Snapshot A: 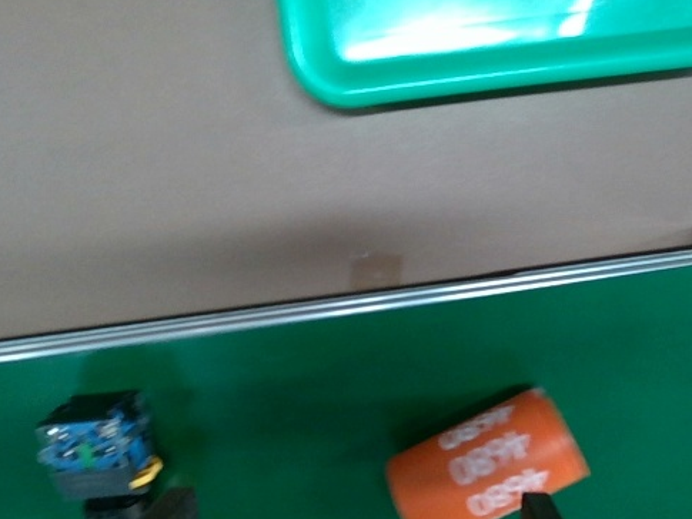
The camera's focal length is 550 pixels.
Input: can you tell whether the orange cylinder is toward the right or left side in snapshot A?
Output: right
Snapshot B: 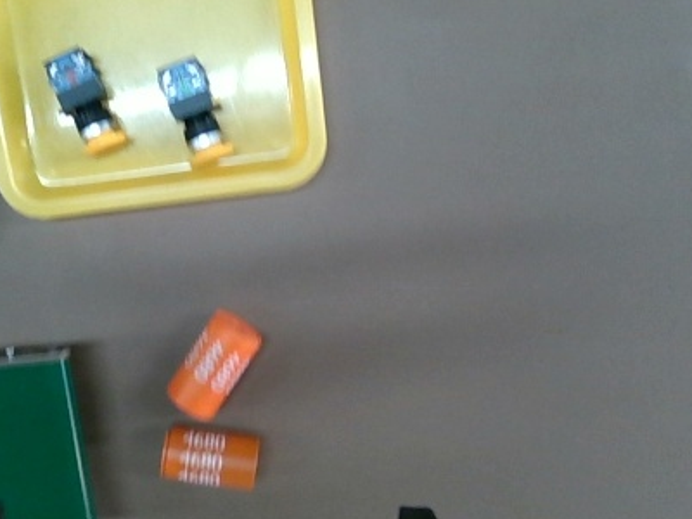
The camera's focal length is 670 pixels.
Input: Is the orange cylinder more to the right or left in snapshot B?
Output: left
